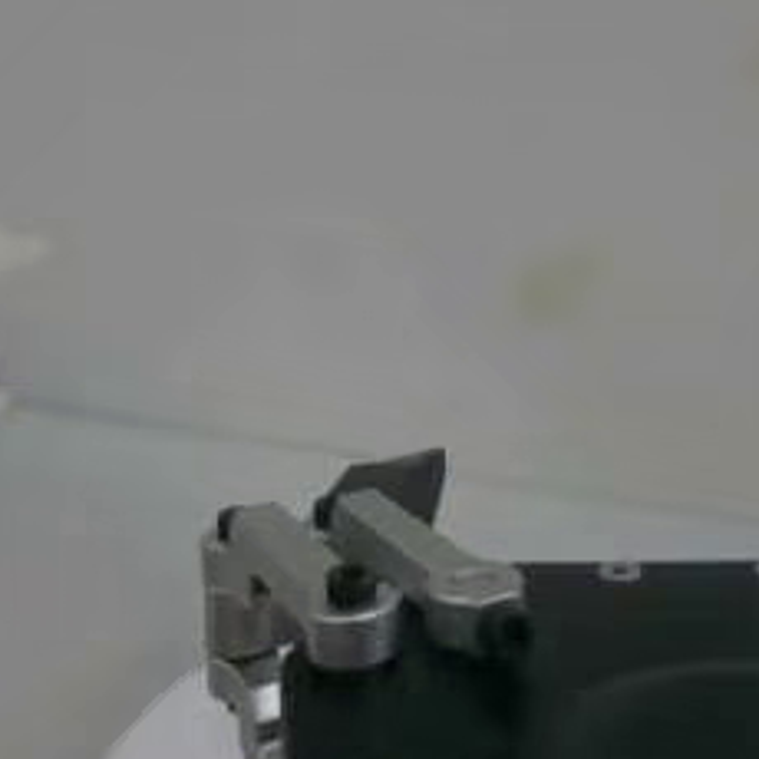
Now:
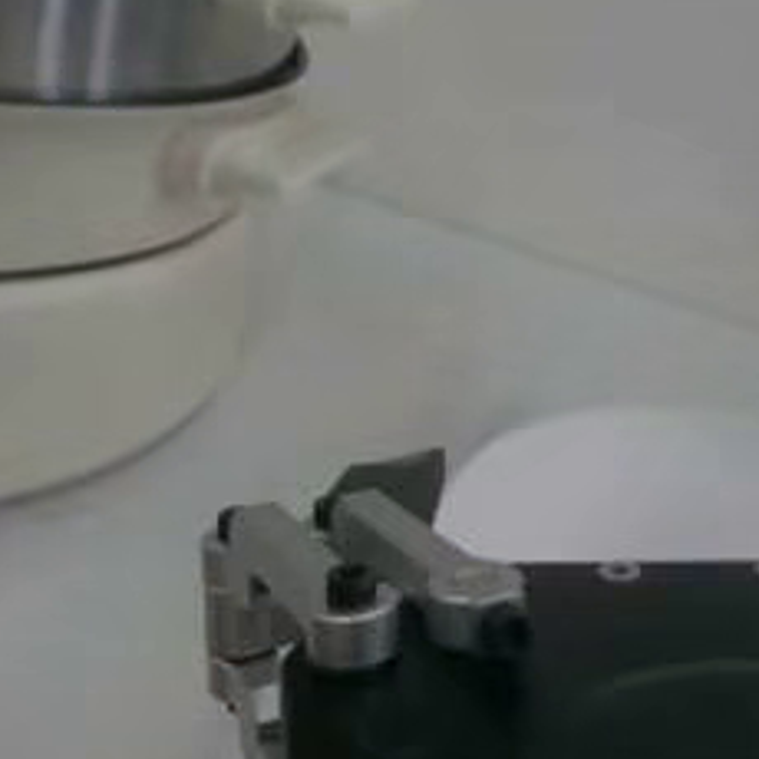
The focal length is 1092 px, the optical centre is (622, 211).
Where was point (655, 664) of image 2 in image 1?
on the gripper
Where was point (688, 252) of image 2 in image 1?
[431, 417]
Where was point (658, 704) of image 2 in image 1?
on the gripper
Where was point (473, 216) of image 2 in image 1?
[212, 413]
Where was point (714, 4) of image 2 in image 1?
[418, 178]
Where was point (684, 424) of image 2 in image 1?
hidden
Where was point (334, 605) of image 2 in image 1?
on the gripper
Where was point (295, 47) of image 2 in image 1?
out of view
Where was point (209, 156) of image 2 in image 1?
out of view
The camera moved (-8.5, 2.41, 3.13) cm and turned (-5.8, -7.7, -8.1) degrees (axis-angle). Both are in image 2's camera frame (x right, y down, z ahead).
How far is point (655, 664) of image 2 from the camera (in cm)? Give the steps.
In image 1: it moves with the camera, so can't triangulate
Depth by eye ≈ 14.1 cm
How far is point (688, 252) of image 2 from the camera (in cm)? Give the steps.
In image 1: (431, 417)
Lens distortion: small
Corrected for the turn = (431, 417) rotated by (5.8, 7.7, 8.1) degrees = (562, 284)
Disparity in x = 562 - 688 = -126 px
Pixels from centre = 562 - 622 = -60 px
Depth = (focal length * move right - pixels from centre * move ahead) / disparity = (1092 * (-8.5) - (-60) * 3.13) / (-126) = (-9282 - (-187.8)) / (-126) = -9094.2 / (-126) = 72.2 cm
